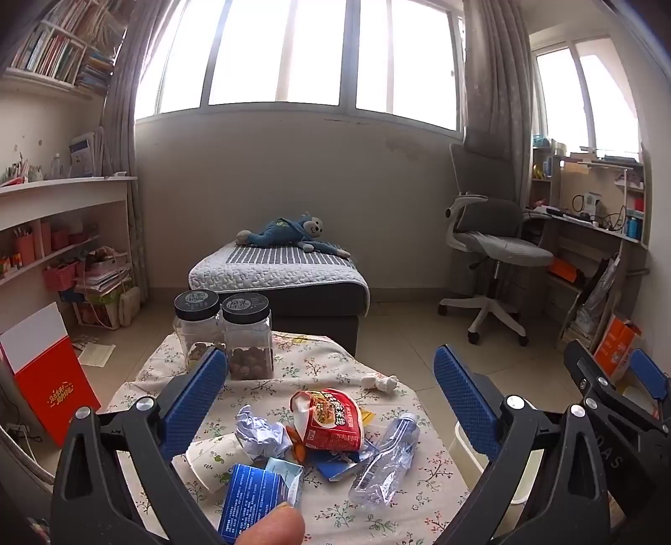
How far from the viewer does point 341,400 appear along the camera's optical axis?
0.38 m

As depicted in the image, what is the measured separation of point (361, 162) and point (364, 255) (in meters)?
0.51

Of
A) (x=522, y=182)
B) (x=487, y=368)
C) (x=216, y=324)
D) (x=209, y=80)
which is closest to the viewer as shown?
(x=216, y=324)

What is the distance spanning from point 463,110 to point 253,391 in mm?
1768

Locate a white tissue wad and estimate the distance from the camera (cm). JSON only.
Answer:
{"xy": [380, 382], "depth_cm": 46.8}

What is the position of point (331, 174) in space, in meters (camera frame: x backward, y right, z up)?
(-1.268, 0.004, 0.536)

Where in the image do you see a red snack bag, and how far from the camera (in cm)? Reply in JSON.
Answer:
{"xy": [334, 421], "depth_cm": 33.0}

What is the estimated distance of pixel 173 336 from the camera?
584 millimetres

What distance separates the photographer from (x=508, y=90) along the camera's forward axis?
103.3cm

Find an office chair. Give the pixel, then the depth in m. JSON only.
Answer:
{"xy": [491, 247], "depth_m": 0.976}

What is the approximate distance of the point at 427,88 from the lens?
3.923 ft

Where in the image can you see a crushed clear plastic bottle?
(388,459)

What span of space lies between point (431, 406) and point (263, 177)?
4.116ft

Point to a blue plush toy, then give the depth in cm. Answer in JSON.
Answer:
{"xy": [289, 233], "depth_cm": 104.7}

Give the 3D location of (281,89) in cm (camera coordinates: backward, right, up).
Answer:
(-109.6, -26.0, 100.4)

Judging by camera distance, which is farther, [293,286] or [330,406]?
[293,286]

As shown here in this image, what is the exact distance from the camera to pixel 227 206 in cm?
123.5

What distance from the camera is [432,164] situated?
132.2 cm

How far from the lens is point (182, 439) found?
6.6 centimetres

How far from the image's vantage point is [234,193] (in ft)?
4.00

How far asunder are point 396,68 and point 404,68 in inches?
2.06

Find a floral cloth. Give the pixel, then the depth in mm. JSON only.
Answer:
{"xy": [319, 365], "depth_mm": 547}

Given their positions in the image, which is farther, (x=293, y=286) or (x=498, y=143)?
(x=498, y=143)
